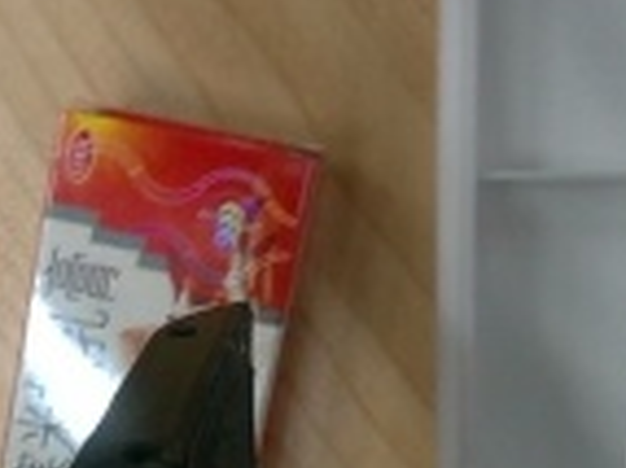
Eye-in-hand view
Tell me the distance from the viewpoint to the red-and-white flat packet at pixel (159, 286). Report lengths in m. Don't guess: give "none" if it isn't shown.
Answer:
About 0.149 m.
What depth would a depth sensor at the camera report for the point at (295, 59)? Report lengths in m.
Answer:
It's about 0.171 m away.
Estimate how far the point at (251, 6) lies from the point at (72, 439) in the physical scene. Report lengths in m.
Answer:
approx 0.080 m
